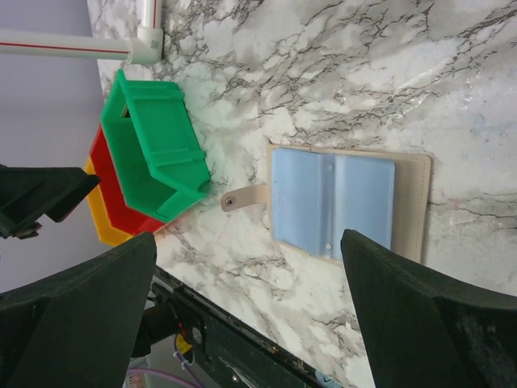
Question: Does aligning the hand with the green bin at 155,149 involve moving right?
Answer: No

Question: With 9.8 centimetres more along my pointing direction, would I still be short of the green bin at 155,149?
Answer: Yes

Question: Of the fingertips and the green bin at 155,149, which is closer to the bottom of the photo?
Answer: The fingertips

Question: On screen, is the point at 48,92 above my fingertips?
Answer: Yes

